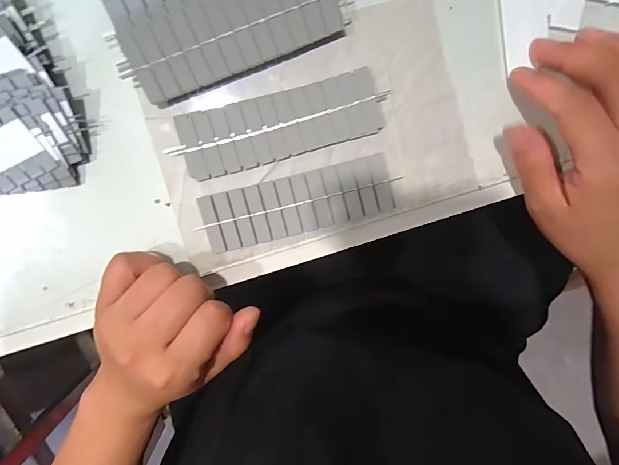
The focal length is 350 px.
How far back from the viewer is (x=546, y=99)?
0.207m

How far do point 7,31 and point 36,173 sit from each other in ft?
0.258

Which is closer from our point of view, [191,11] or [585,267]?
[191,11]

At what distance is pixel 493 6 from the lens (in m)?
0.224

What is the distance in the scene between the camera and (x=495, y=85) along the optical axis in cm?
23.4

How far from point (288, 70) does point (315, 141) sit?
47 mm

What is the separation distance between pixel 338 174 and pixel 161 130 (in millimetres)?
118

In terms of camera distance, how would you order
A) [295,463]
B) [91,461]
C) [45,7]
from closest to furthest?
[295,463], [45,7], [91,461]

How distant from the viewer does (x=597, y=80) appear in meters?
0.196

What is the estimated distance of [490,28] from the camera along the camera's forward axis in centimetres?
22.7

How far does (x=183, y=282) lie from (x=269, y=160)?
0.094 m

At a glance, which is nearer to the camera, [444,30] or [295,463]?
[295,463]

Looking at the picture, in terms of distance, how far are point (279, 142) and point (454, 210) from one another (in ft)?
0.426

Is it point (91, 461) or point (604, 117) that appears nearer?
point (604, 117)

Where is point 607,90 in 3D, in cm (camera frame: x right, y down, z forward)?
(16.4, -7.8, 19.3)

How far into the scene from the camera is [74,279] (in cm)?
23.8

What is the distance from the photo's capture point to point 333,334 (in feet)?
0.986

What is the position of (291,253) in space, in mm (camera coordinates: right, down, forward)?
(-13, 15, 248)

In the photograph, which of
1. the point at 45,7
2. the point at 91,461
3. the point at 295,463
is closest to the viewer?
the point at 295,463

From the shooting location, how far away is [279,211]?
23.8cm

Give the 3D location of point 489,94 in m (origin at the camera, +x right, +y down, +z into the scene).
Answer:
(0.120, -0.092, 0.234)

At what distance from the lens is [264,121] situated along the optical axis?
22.5 centimetres

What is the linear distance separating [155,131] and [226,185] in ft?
0.182
